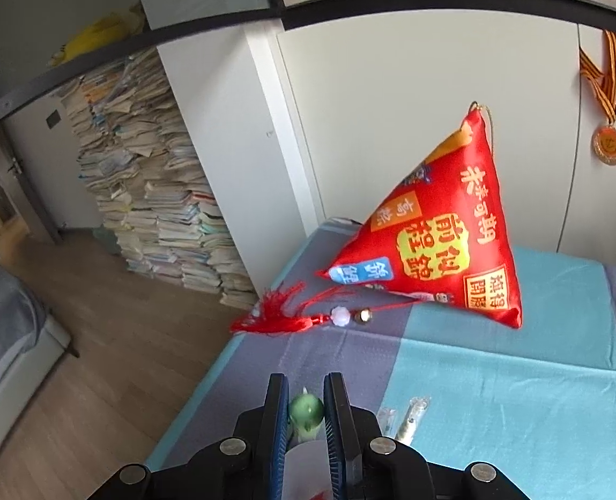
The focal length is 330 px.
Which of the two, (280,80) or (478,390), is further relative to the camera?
(280,80)

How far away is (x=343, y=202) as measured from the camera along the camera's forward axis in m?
0.717

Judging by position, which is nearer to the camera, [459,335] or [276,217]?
[459,335]

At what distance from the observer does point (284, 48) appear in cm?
54.1

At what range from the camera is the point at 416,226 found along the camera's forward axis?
27.3cm

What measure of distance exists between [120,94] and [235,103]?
560 millimetres

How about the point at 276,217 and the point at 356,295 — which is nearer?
the point at 356,295

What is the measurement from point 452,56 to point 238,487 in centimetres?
57.7

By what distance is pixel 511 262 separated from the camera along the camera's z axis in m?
0.274

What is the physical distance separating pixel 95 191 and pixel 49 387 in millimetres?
904

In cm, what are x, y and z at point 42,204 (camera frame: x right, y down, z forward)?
(-255.9, -55.0, 243.6)

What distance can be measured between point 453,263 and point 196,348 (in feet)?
3.285

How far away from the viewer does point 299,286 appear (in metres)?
0.404

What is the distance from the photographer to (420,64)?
1.515ft

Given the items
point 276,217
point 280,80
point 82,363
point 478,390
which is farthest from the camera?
point 82,363

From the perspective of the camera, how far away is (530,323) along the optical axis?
28.1cm

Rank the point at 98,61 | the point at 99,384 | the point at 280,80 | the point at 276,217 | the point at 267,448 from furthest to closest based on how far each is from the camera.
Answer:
the point at 99,384 → the point at 276,217 → the point at 280,80 → the point at 98,61 → the point at 267,448

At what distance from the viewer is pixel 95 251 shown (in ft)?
6.493

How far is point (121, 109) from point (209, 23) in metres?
0.647

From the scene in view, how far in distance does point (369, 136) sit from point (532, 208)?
335mm

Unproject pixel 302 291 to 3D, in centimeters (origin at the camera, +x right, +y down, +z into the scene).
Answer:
(-0.6, 5.0, 39.7)

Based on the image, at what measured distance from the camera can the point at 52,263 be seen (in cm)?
212.1

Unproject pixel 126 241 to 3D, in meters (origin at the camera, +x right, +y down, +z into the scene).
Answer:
(-0.862, -0.063, 1.407)
